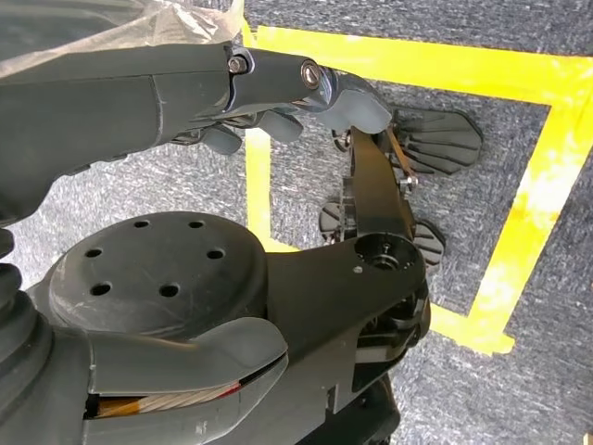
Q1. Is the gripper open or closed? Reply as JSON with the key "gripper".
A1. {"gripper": "open"}

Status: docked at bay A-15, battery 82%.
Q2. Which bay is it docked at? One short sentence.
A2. It is docked at bay A-15.

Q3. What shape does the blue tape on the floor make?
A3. The tape is yellow, not blue.

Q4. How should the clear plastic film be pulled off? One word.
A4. Gently

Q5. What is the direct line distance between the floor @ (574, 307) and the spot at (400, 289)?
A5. about 53.7 centimeters

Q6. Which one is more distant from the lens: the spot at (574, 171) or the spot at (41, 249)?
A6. the spot at (41, 249)

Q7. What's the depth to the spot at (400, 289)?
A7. about 28.0 centimeters

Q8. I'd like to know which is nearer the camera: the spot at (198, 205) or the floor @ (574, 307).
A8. the floor @ (574, 307)

